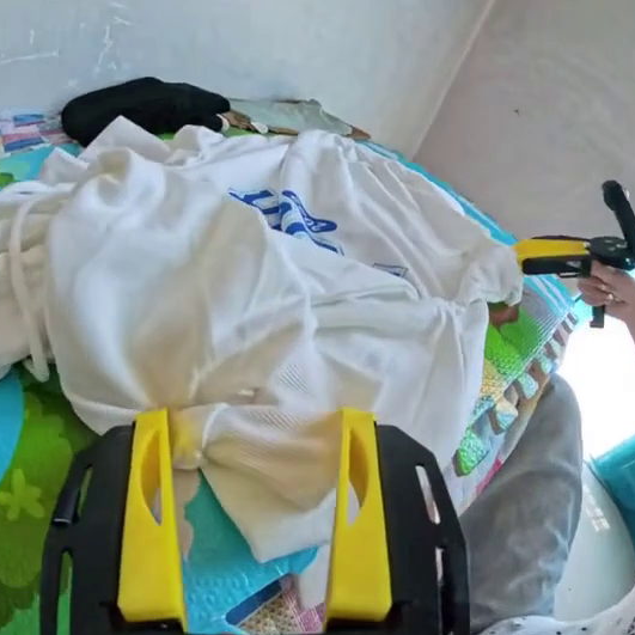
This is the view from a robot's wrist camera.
Input: Between the spot at (220, 533) and the spot at (524, 445), which is at greater depth?
Output: the spot at (524, 445)
Input: Is the separation between the spot at (18, 612) and the camera under 3 cm?
Output: no
Input: Depth estimate for the spot at (124, 529), please. (Unit: centimeters)
Output: 6 cm
